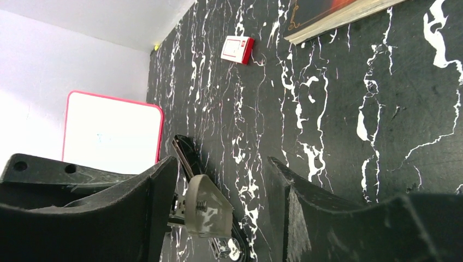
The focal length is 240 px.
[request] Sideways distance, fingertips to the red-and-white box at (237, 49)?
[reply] right 1.9cm
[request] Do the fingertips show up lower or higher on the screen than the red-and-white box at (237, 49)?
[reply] lower
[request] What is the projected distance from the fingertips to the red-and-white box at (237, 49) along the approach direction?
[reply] approx. 25.4cm
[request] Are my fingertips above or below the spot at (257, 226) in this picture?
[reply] above
